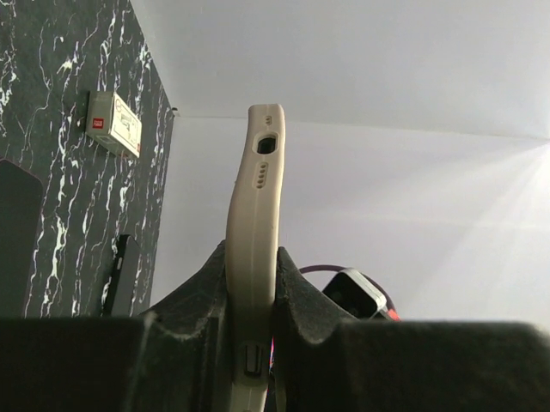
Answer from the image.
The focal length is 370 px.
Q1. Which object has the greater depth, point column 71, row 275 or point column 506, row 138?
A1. point column 506, row 138

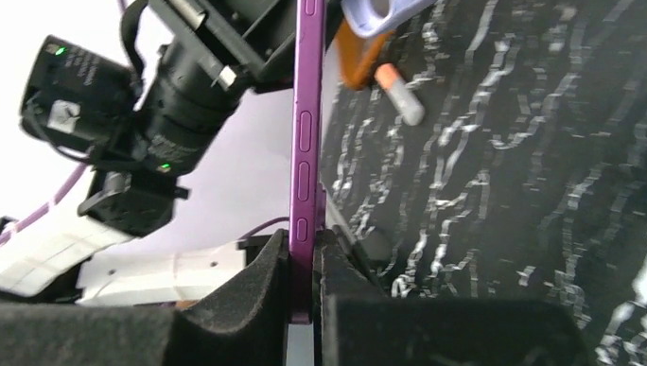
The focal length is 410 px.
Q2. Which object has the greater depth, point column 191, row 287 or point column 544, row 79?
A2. point column 191, row 287

